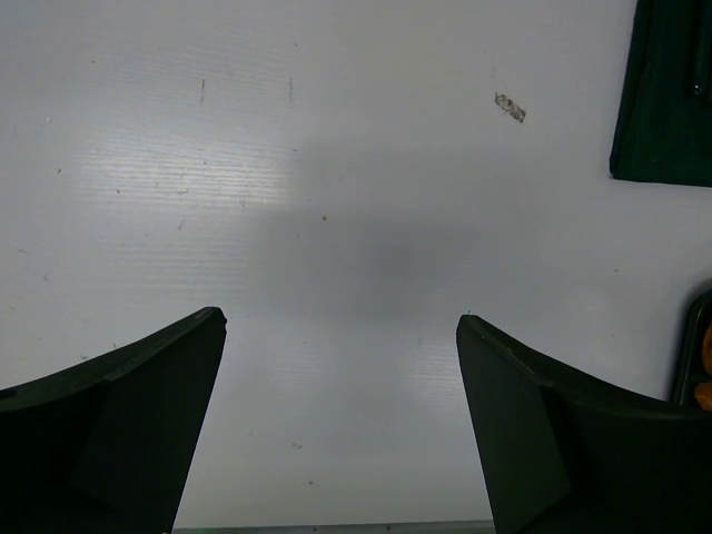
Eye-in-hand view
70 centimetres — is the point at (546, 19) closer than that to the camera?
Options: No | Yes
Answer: Yes
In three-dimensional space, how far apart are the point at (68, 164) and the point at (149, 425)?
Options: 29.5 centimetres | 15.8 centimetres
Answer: 29.5 centimetres
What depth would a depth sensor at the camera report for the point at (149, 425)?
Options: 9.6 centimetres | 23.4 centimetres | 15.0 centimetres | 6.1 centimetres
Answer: 9.6 centimetres
